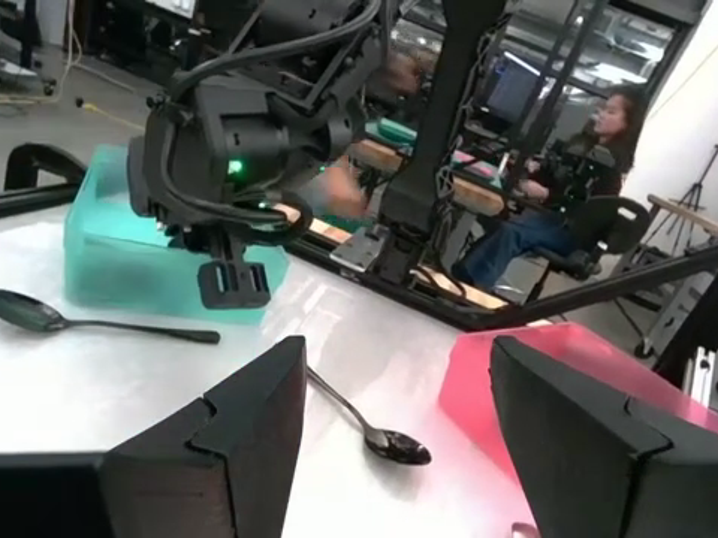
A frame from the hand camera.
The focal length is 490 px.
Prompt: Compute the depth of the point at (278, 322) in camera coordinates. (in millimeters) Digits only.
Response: 483

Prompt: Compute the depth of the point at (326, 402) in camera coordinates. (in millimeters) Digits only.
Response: 395

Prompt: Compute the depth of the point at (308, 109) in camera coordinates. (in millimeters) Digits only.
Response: 280

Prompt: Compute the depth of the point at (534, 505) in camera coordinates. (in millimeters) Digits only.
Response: 86

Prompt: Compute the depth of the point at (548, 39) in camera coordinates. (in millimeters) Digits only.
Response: 4199

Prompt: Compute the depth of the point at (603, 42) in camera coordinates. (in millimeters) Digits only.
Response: 4509

